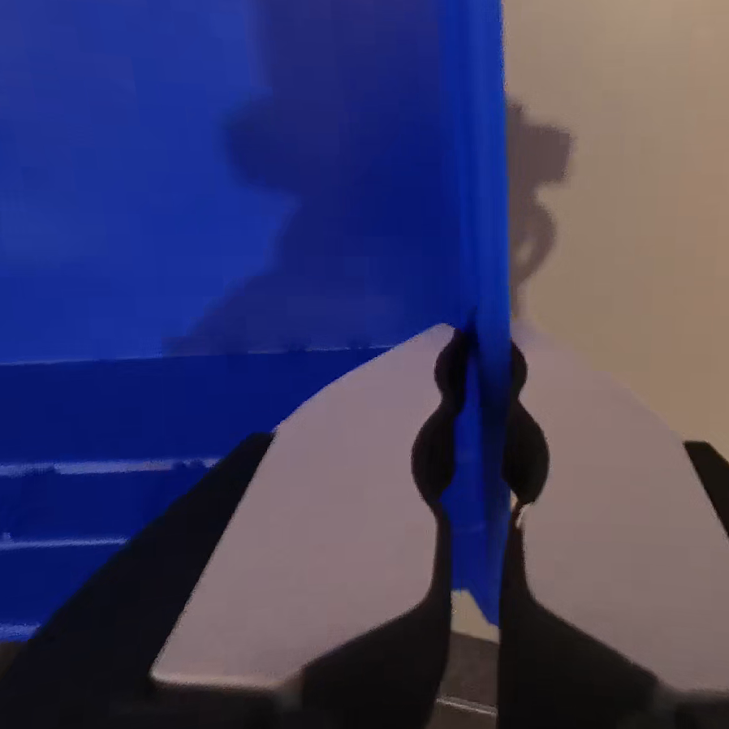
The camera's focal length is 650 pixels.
Input: How far away does the point at (213, 646) sit from the point where this was shot? Roughly is fine. Tell me briefly.
Output: 0.07 metres.
Input: The point at (395, 136) and the point at (321, 498): which one is nearer to the camera? Tell me briefly.
Output: The point at (321, 498).
Input: What's the range from the camera to the point at (573, 317)? Roughly is fine. Tell me briefly.
Output: 0.22 metres.
Input: In the actual world, the point at (321, 498) is how far from the point at (573, 317)? Roughly is fine. Answer in a sentence.
Output: They're about 0.16 metres apart.
Input: Compute the depth of the point at (12, 147) in camera coordinates. Roughly is fine. Tell me briefly.
Output: About 0.21 metres.
Input: Estimate the camera's range to the point at (591, 159). Roughly is fine. Tell me briefly.
Output: Close to 0.19 metres.
